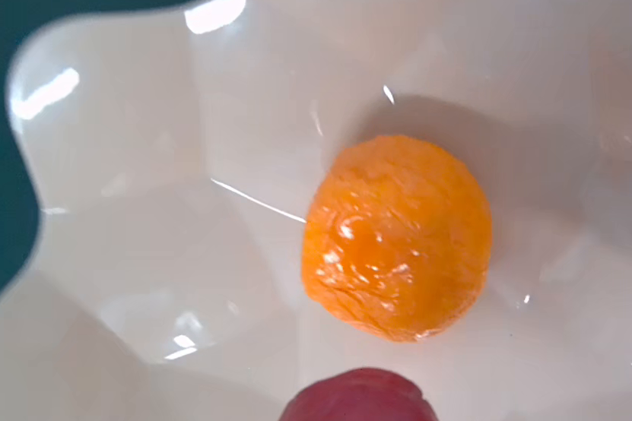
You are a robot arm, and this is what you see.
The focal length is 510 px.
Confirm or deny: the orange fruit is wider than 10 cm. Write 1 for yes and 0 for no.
0
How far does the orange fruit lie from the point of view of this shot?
About 13.9 cm.
